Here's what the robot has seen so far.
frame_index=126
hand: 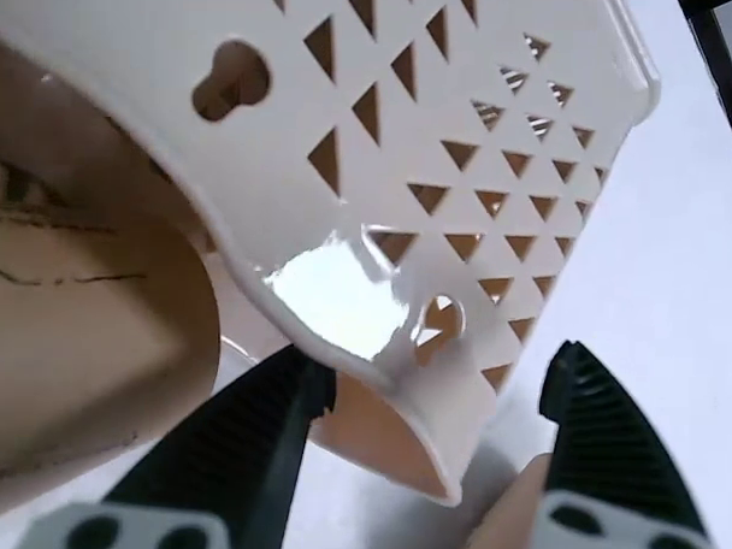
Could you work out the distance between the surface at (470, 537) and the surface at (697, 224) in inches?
10.4
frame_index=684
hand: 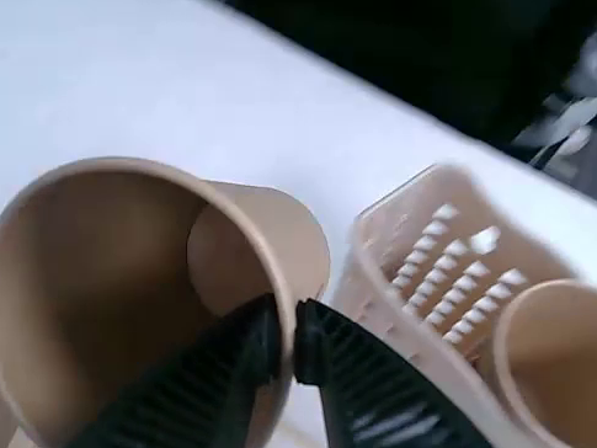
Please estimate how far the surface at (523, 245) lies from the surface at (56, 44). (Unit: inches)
17.8
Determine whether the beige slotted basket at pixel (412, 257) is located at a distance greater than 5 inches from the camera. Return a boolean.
True
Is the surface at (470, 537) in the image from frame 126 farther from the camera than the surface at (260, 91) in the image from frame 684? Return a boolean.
False
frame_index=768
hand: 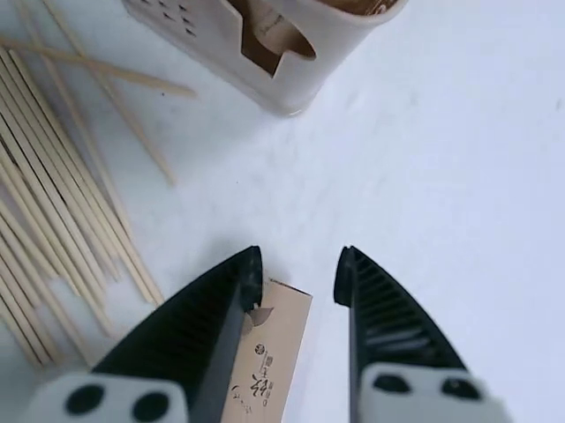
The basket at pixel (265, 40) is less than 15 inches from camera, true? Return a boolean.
True
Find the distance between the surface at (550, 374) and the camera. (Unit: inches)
12.1
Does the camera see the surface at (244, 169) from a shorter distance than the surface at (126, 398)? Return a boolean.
False
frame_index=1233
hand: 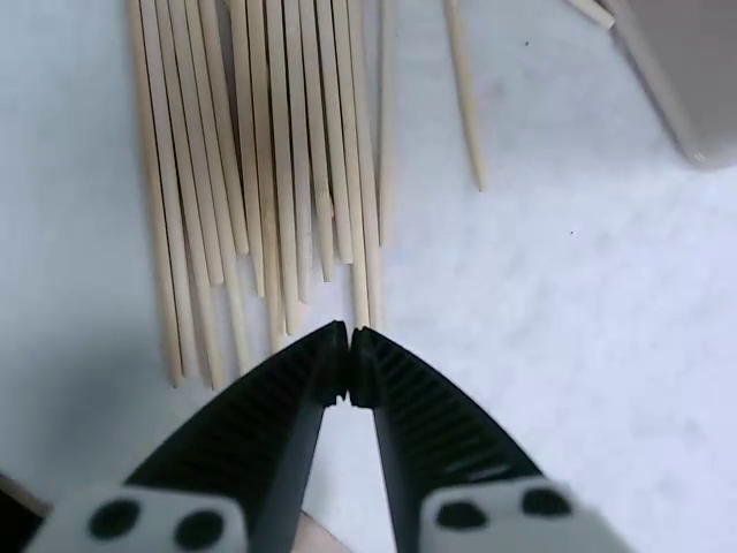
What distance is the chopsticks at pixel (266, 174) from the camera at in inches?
7.8
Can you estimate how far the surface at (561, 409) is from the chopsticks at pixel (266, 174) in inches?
5.9
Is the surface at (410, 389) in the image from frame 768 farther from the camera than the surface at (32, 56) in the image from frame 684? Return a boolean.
False
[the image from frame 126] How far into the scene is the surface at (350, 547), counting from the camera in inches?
7.7
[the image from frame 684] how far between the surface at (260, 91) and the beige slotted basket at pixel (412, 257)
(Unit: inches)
10.3
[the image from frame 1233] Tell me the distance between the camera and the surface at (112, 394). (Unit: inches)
7.9
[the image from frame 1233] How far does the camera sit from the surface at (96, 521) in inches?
2.8
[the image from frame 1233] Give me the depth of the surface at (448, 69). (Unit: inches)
8.2
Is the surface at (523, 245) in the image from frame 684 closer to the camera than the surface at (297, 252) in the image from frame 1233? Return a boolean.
False
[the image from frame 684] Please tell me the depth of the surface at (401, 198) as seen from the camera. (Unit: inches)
10.7
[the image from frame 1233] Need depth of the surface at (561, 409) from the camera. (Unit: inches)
8.4
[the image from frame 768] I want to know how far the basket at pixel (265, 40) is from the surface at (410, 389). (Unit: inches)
6.3
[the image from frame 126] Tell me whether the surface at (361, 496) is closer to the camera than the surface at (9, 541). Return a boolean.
False
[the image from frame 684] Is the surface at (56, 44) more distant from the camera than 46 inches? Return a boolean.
False
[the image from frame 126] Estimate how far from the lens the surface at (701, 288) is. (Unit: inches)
14.2
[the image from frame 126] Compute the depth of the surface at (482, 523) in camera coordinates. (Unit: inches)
9.0
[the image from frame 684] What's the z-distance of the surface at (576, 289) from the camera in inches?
9.2
